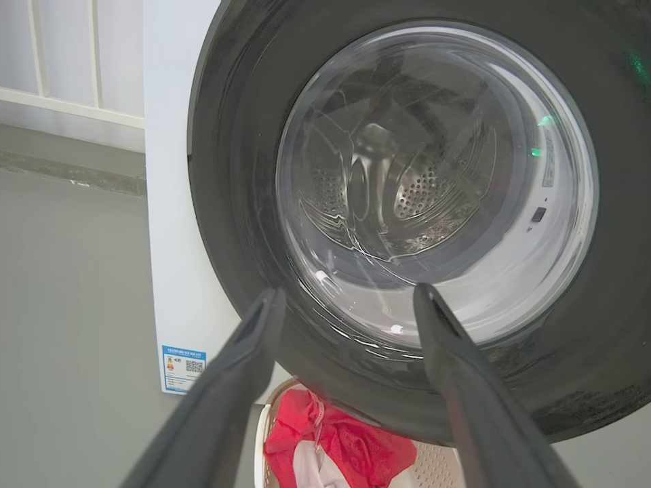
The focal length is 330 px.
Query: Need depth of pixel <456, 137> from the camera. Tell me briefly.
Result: Estimated at 364 mm.
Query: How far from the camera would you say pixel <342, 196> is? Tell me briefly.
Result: 414 mm from the camera.
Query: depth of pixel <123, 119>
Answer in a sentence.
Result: The depth is 1009 mm.
